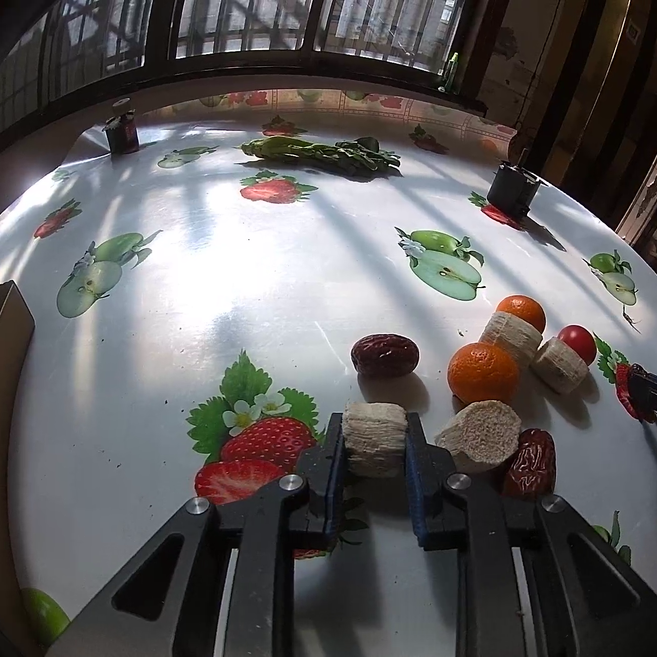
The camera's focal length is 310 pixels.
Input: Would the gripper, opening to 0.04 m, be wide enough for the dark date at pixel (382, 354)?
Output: Yep
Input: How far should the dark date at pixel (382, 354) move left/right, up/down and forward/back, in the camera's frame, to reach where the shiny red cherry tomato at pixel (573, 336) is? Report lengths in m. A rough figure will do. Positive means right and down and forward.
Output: (+0.13, -0.01, +0.04)
